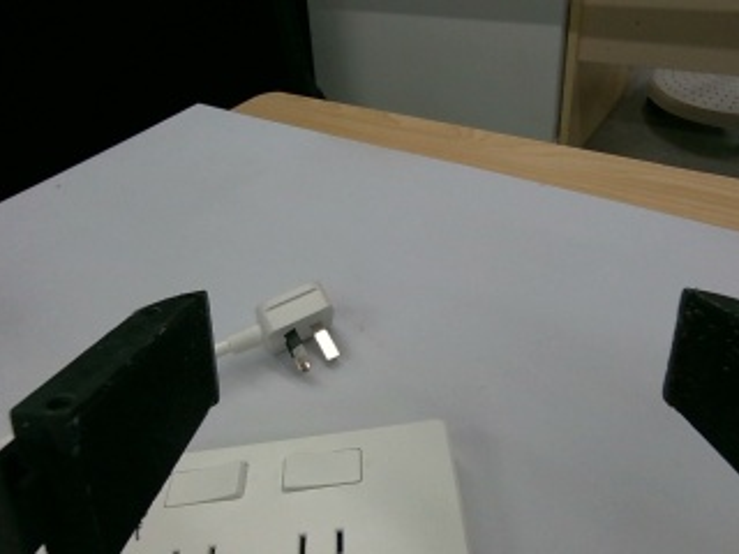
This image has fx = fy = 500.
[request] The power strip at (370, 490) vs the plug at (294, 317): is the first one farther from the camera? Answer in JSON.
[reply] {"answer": false}
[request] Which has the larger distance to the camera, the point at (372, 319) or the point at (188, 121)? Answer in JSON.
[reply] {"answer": "point at (188, 121)"}
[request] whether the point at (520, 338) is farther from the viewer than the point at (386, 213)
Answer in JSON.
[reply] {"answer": false}
